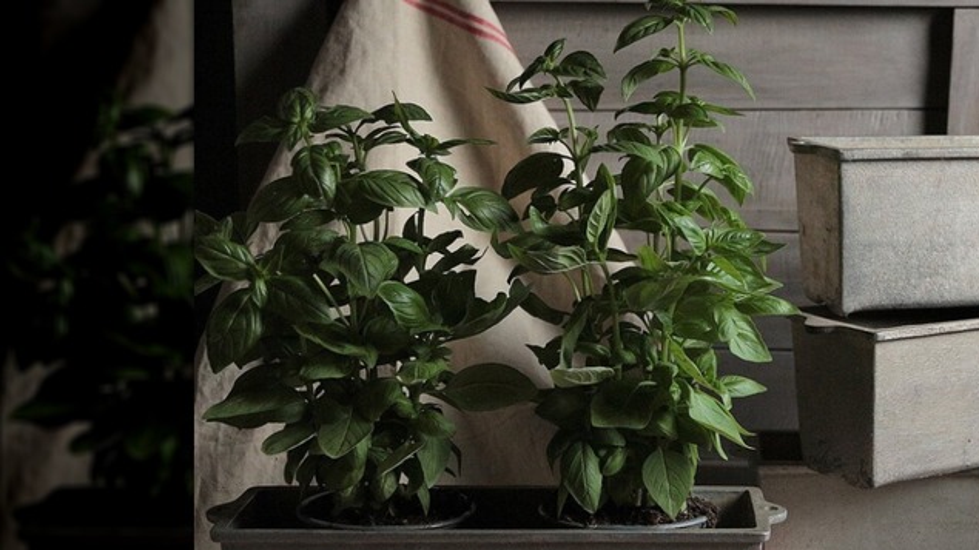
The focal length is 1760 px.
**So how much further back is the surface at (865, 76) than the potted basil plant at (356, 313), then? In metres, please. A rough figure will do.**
0.3 metres

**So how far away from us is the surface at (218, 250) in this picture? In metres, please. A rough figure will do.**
1.2 metres

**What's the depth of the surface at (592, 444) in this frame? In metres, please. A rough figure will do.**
1.2 metres

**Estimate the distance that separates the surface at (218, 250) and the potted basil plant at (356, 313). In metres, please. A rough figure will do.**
0.1 metres

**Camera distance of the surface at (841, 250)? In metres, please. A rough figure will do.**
1.4 metres

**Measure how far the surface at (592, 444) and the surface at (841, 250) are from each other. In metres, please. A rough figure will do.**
0.3 metres

